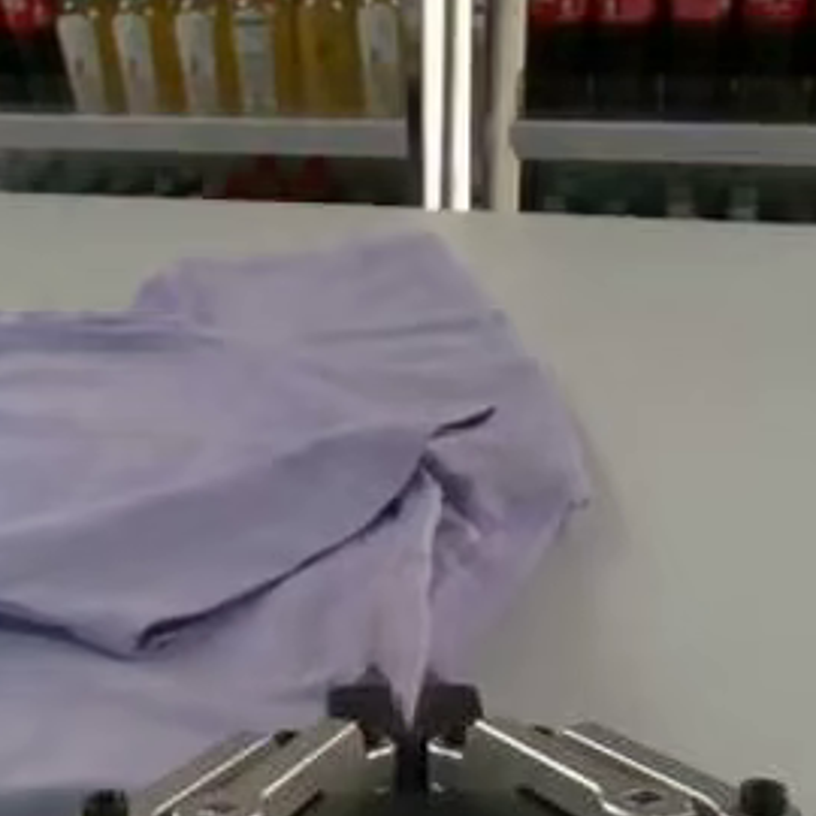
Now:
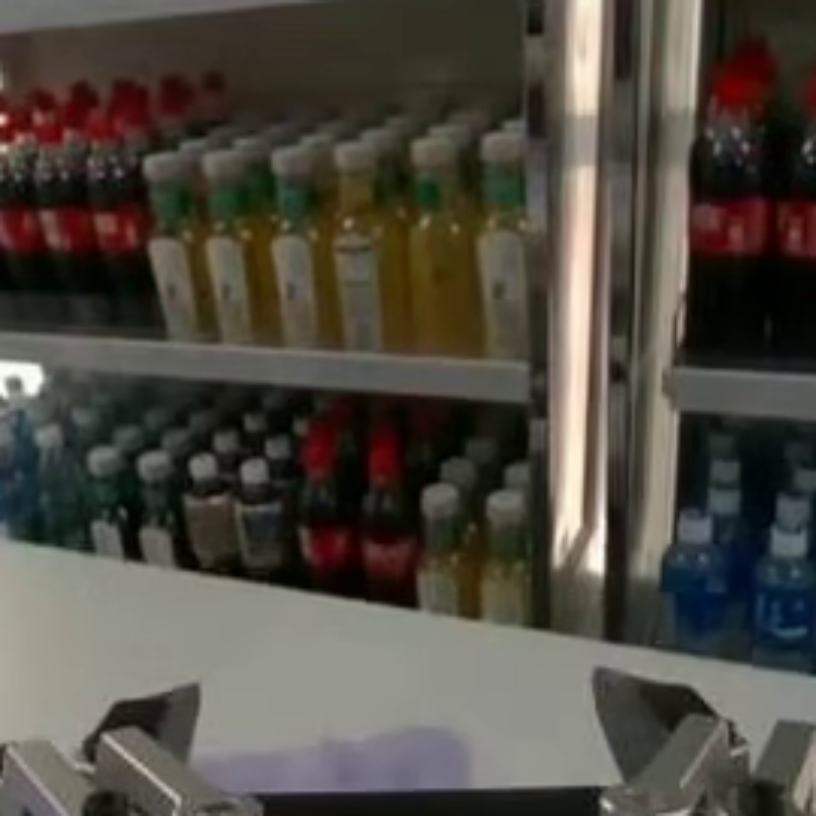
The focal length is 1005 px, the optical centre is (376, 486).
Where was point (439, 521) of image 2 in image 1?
hidden
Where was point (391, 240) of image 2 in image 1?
[281, 16]
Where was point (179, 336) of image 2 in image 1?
[87, 110]
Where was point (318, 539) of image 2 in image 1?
hidden
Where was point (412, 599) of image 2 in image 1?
hidden
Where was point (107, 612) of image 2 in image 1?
[141, 218]
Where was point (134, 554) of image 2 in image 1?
hidden
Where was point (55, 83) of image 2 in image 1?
out of view
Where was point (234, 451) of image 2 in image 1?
hidden
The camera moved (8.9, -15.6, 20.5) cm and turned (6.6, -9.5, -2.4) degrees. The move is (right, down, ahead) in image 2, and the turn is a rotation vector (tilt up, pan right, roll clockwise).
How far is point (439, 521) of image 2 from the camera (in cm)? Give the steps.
In image 1: hidden, so can't triangulate
Depth ≈ 101.6 cm
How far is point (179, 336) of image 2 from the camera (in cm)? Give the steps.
In image 1: (87, 110)
Lens distortion: small
With the camera's turn undone = (87, 110) rotated by (-6.6, 9.5, 2.4) degrees = (280, 239)
Shift in x = 280 - 179 = 101 px
Pixels from centre = 280 - 376 = -96 px
Depth = (focal length * move right - pixels from centre * move ahead) / shift = (1005 * 8.9 - (-96) * 20.5) / 101 = (8944.5 - (-1968)) / 101 = 10912.5 / 101 = 108.0 cm
